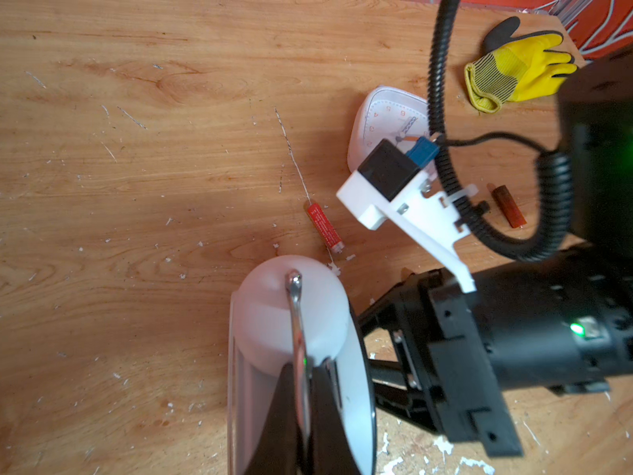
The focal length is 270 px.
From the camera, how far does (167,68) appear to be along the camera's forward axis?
0.270 m

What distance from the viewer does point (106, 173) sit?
8.82 inches

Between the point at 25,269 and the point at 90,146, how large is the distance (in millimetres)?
104

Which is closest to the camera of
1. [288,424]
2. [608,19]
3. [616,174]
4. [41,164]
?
[288,424]

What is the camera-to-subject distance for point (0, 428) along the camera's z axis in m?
0.164

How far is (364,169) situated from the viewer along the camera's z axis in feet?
0.528

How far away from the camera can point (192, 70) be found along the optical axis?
27.6 centimetres

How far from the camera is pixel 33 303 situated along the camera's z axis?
0.186m

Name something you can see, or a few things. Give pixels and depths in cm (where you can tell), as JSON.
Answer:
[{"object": "darker battery", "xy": [508, 206], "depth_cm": 31.1}, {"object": "red battery", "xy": [325, 228], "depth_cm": 24.5}, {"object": "round white alarm", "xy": [267, 313]}, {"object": "thin metal strip", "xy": [296, 313]}, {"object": "square white clock", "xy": [382, 119], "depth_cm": 27.1}]

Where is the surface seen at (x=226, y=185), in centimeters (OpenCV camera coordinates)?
(-8.5, -4.6, 24.7)

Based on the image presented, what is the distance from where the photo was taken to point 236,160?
257 millimetres

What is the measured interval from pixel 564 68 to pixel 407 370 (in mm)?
513

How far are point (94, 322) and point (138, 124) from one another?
0.166 metres

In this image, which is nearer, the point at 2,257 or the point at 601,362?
the point at 601,362

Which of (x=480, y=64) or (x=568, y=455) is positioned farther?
(x=480, y=64)

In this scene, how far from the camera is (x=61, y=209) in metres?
0.208

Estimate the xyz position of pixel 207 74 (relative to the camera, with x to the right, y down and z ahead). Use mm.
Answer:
(-117, -165, 279)

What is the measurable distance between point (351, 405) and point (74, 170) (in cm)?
27.2
